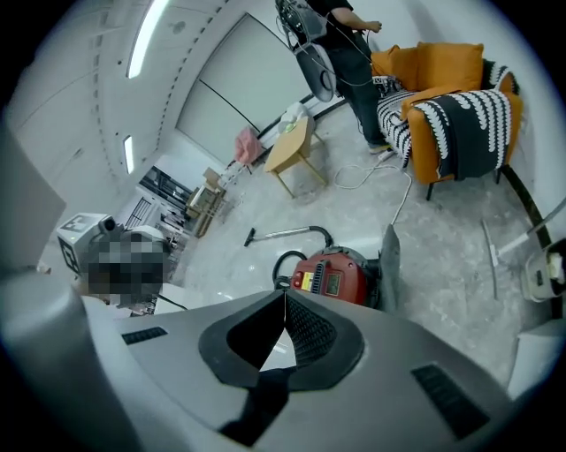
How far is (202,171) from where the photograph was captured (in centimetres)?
414.3

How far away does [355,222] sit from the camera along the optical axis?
0.860 metres

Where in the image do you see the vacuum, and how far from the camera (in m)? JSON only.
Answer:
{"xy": [331, 279], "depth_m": 0.373}

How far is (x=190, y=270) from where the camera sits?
3159mm

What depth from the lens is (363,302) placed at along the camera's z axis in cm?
32.3

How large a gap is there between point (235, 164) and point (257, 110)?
5.187 feet

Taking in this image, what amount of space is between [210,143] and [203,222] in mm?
2437

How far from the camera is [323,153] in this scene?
1.519 metres

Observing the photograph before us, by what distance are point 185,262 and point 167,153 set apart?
3761 millimetres

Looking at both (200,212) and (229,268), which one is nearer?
(229,268)

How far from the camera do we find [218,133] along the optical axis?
299.6 centimetres

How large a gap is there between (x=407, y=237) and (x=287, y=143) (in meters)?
1.253

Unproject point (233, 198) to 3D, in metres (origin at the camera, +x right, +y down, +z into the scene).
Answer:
(-1.229, -0.743, 3.219)

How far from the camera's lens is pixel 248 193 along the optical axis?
259.2 cm

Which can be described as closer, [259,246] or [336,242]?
[336,242]

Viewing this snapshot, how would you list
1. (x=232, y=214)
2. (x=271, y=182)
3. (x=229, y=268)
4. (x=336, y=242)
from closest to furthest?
(x=336, y=242)
(x=229, y=268)
(x=271, y=182)
(x=232, y=214)

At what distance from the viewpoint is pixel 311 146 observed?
179.8cm

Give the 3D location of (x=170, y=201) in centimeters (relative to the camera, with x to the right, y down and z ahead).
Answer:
(-530.1, -122.5, 517.1)
